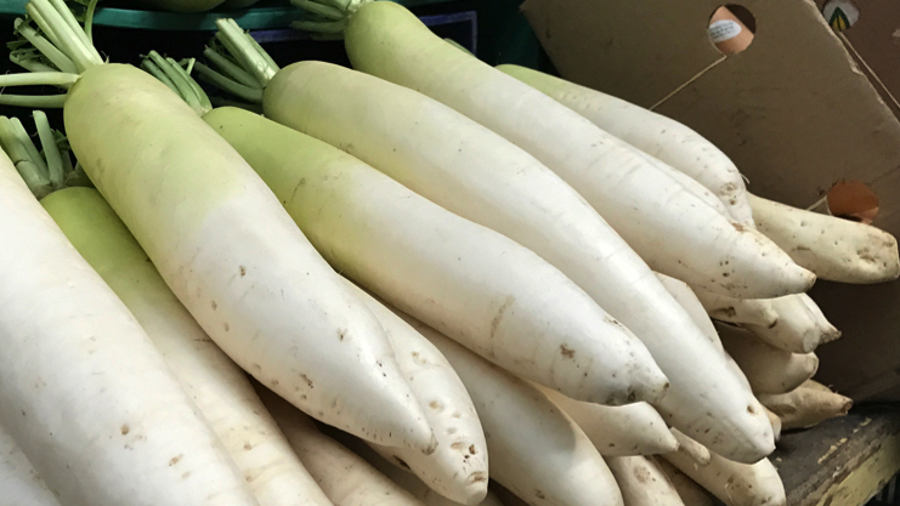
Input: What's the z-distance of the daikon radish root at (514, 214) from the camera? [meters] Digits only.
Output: 0.598
